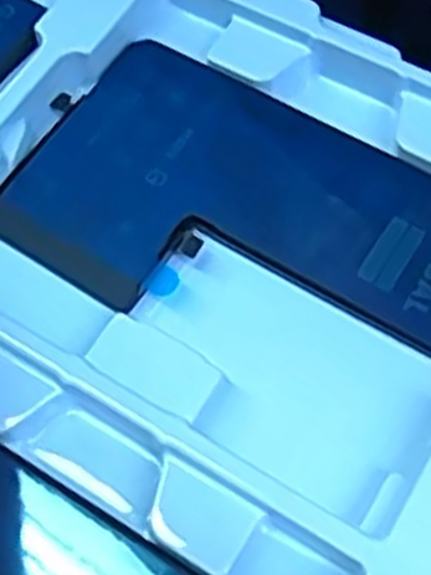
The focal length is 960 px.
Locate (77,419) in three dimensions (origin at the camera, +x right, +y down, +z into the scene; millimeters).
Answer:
(-29, 28, 209)

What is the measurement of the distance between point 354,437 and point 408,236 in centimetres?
4.6

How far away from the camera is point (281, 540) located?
194 mm

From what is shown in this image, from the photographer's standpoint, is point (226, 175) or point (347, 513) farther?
point (226, 175)

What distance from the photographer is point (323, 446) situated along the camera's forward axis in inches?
8.01

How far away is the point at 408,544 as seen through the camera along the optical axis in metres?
0.18

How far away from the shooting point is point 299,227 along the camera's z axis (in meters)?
0.22

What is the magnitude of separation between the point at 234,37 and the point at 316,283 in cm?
7.2

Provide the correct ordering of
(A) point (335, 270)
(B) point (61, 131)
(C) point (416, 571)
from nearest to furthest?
(C) point (416, 571), (A) point (335, 270), (B) point (61, 131)

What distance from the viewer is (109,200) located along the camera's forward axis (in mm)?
226

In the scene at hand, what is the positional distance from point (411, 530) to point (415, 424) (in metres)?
0.03

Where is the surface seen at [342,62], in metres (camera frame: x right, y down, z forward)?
(0.032, -0.057, 0.240)

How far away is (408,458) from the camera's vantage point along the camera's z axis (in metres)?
0.20

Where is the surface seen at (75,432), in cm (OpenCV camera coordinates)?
(-3.0, 3.1, 20.9)

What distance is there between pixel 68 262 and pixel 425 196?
8.3cm

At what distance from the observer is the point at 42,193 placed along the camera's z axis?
23.0 cm

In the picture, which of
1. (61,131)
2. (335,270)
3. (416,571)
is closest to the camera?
(416,571)

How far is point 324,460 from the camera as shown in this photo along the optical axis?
0.20 meters

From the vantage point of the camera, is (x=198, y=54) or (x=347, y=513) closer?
(x=347, y=513)

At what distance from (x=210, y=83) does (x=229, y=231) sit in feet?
0.14

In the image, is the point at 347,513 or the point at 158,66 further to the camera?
the point at 158,66

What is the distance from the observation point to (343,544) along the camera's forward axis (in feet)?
0.60
